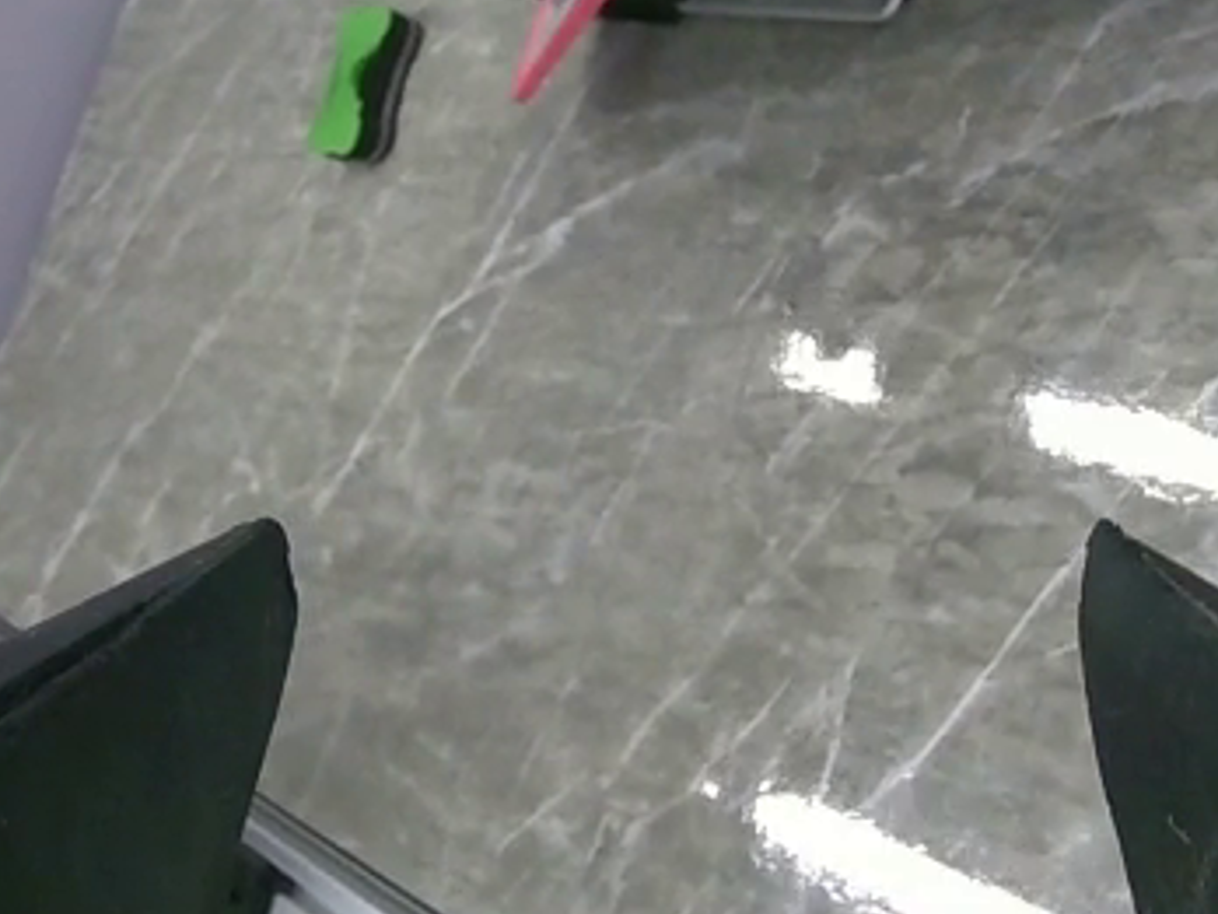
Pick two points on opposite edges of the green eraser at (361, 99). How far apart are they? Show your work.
True size ≈ 7.3 cm
Opposite edges: (346, 160), (386, 8)
Size in the image = √((386 − 346)² + (160 − 8)²) = 157 px
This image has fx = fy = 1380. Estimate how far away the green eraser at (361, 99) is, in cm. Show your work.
Depth = focal length × true size / size in the image = 1380 × 7.3 / 157 = 64.2 cm
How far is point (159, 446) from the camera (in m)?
0.68
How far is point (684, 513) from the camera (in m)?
0.50
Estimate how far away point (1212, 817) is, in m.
0.11
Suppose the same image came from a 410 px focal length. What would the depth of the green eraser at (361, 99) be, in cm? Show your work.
Depth = focal length × true size / size in the image = 410 × 7.3 / 157 = 19.1 cm
